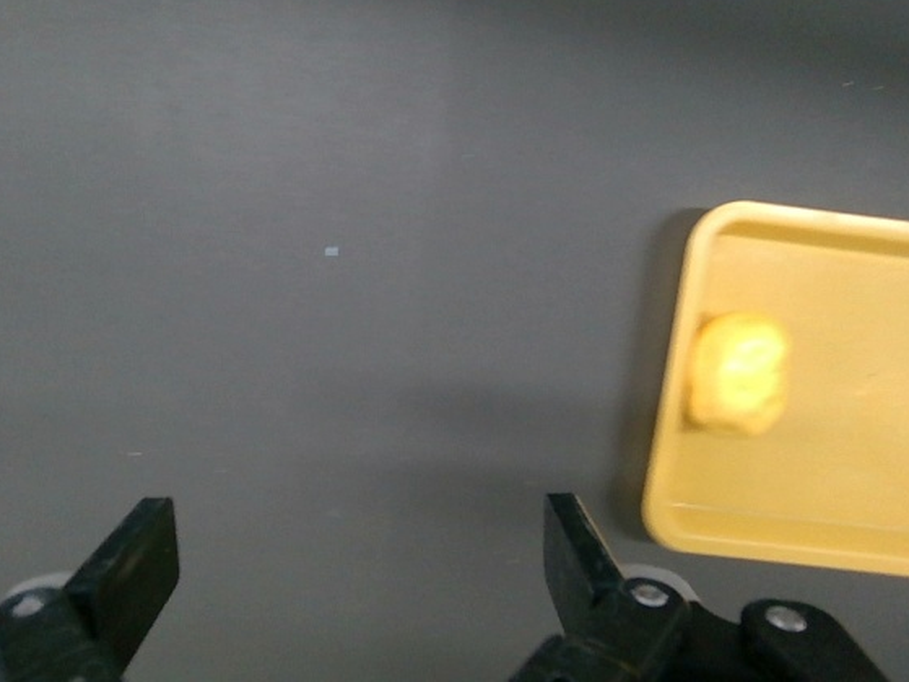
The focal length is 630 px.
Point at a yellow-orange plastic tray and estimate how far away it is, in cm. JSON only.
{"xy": [817, 490], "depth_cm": 49.6}
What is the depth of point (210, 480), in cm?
49.2
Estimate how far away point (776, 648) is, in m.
0.091
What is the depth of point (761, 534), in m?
0.482
